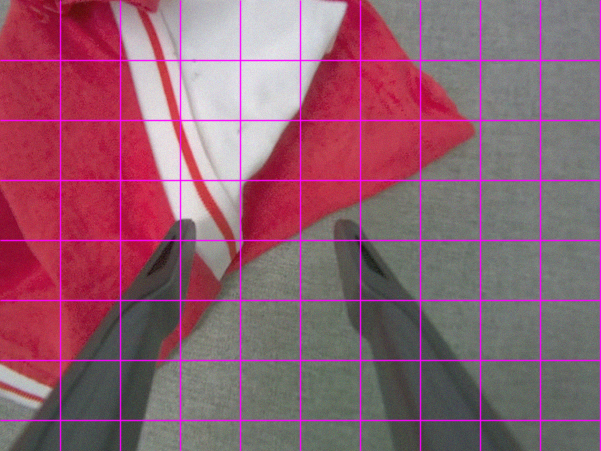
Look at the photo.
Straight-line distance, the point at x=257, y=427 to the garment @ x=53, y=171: 5 in.
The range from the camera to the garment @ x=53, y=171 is 5 in.
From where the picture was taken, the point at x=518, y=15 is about 6 in away.
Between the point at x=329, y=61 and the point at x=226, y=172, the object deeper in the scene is the point at x=329, y=61.
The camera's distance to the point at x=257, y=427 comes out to 5 in.
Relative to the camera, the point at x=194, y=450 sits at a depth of 5 in.
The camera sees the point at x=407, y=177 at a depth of 6 in.
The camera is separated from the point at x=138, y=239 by 5 in.
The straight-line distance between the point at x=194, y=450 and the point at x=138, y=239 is 3 in.
